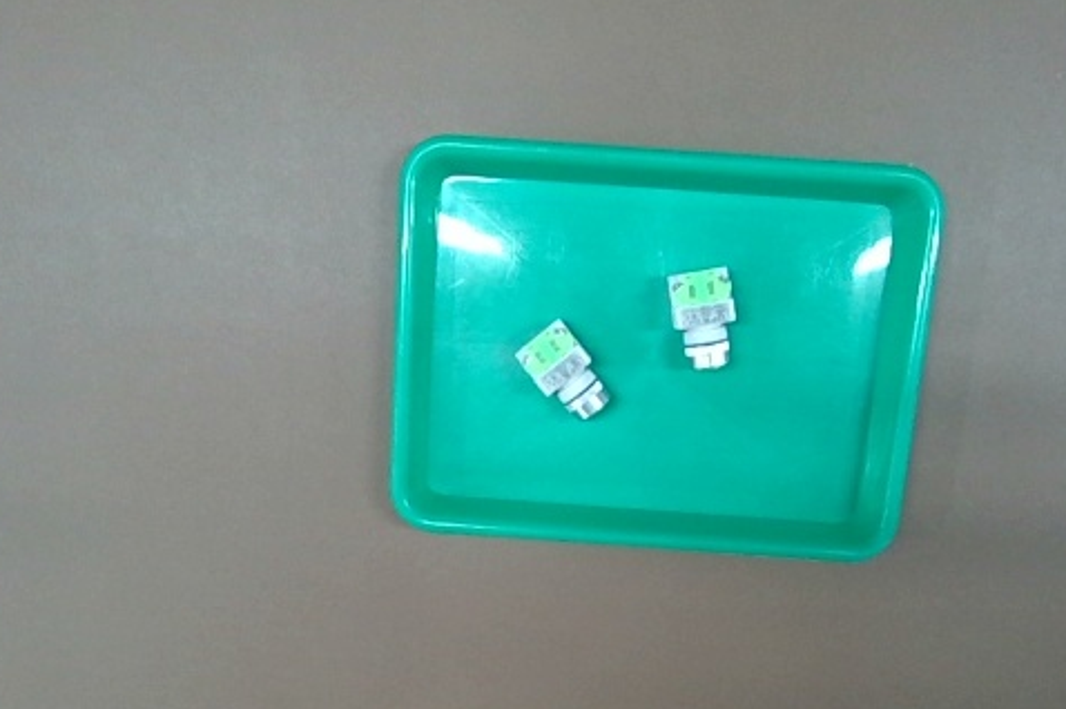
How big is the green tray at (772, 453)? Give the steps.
Actual size ~ 33.5 cm
Edges: (398, 330), (919, 366)
Apparent size = sqrt((919 - 398)**2 + (366 - 330)**2) = 522 px
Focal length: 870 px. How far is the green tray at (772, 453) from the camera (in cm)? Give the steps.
Depth = focal length * actual size / apparent size = 870 * 33.5 / 522 = 55.8 cm
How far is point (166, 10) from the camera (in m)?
0.542
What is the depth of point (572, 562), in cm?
60.9
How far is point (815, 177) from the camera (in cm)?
53.2
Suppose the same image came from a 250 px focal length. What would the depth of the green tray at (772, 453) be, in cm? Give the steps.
Depth = focal length * actual size / apparent size = 250 * 33.5 / 522 = 16.0 cm
